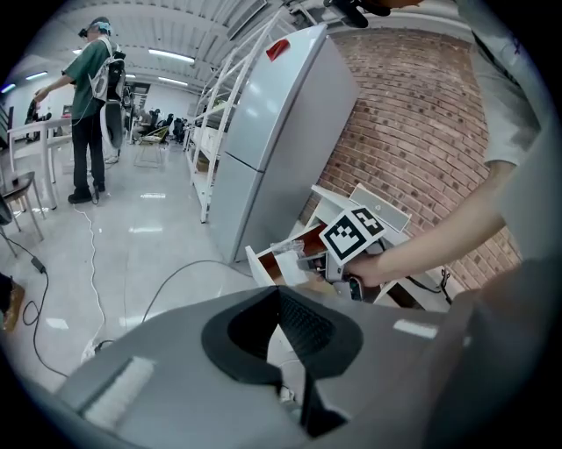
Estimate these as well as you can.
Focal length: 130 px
Input: Between pixel [385, 259] and pixel [234, 243], which is at greater depth?
Output: pixel [234, 243]
Input: what is distance of pixel [374, 239] to the camera
Answer in centimeters. Digits only.
Output: 15.7
Input: please estimate depth for pixel [183, 232]
Answer in centimeters. Digits only.
Output: 95.4
Input: Find which of pixel [319, 207] and pixel [292, 263] lies farther from the camera.
Output: pixel [319, 207]
